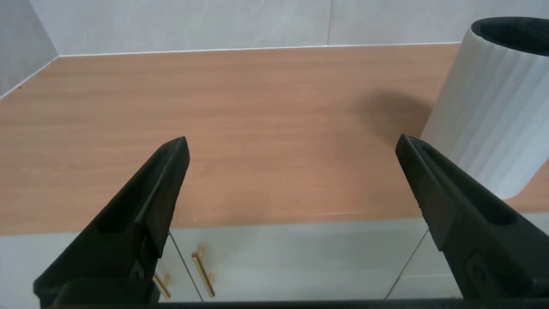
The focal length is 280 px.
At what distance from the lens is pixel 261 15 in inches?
29.75

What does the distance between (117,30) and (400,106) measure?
762 millimetres

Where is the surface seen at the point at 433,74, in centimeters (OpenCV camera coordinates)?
(39.0, -20.4, 68.0)

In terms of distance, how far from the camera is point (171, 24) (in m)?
0.755

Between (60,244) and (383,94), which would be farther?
(383,94)

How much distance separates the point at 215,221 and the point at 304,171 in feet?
0.504

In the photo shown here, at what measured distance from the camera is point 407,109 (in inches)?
21.93

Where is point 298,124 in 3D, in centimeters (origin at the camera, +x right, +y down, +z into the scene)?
(4.3, -6.1, 52.1)

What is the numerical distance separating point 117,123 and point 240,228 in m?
0.342

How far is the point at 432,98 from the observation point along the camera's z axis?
59.0cm

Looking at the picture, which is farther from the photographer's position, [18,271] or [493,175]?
[18,271]

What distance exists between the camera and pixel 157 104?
0.579 m

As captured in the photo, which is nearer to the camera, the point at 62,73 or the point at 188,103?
the point at 188,103

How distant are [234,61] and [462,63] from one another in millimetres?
556

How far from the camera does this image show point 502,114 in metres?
0.308

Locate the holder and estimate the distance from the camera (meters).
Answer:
[497,102], 0.305 meters

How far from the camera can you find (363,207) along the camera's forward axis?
1.222ft

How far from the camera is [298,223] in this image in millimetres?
368
